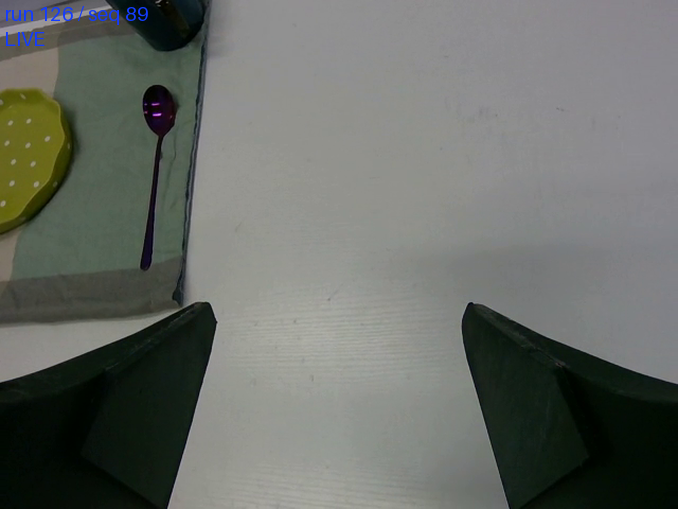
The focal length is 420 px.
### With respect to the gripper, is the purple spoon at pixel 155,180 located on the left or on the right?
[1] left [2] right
1

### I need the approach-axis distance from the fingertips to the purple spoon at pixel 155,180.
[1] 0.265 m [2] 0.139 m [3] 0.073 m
1

